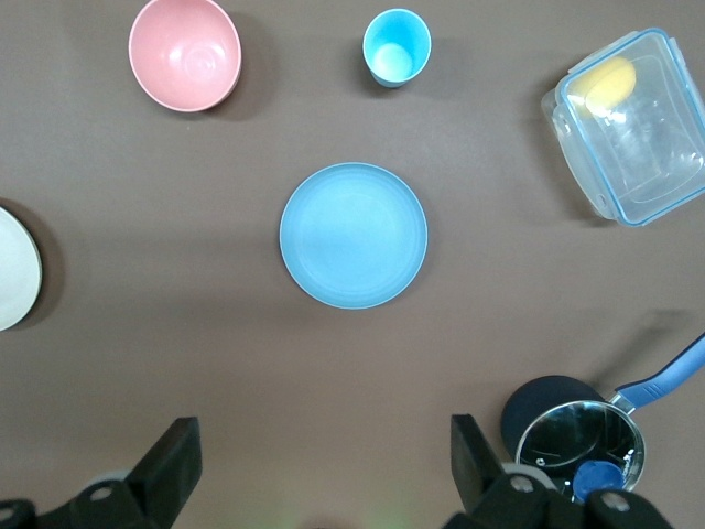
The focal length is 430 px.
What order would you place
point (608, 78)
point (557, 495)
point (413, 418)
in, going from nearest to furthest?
point (557, 495)
point (608, 78)
point (413, 418)

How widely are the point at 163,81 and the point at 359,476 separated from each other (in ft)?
2.084

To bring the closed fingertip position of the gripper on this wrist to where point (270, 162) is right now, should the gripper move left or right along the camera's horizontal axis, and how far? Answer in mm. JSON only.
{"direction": "left", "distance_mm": 105}

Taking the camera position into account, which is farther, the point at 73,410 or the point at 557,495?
the point at 73,410

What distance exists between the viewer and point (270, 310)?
2.044 ft

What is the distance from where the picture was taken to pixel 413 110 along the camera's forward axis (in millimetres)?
566

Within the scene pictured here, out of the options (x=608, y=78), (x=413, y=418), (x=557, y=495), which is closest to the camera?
(x=557, y=495)

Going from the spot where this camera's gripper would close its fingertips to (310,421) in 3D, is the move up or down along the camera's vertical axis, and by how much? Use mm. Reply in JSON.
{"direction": "down", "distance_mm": 179}

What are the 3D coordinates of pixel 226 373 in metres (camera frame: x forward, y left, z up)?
(0.639, 0.194, -0.161)

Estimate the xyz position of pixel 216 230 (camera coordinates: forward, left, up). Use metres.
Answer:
(0.601, 0.196, 0.050)

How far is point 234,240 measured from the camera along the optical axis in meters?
0.604

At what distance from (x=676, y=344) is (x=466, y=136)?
17.04 inches

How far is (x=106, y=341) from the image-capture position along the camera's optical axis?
0.633m

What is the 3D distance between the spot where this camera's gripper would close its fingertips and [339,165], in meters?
0.454

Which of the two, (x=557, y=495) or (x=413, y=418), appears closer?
(x=557, y=495)

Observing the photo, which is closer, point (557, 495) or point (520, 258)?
point (557, 495)

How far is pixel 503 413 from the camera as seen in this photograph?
24.86 inches

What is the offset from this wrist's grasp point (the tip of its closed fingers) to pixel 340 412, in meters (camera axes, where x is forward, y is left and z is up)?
(0.486, 0.011, -0.164)

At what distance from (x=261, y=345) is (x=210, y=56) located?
40.1cm

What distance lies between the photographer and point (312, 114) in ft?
1.867

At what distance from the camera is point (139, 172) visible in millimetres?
586

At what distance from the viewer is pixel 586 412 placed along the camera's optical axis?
54.0 centimetres

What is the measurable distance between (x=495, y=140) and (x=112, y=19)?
20.69 inches

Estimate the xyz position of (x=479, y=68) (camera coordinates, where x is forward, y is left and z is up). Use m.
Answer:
(0.552, -0.162, 0.257)

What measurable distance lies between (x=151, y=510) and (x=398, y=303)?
1.703ft

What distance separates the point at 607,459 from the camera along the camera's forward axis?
0.553 meters

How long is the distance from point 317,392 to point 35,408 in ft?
1.441
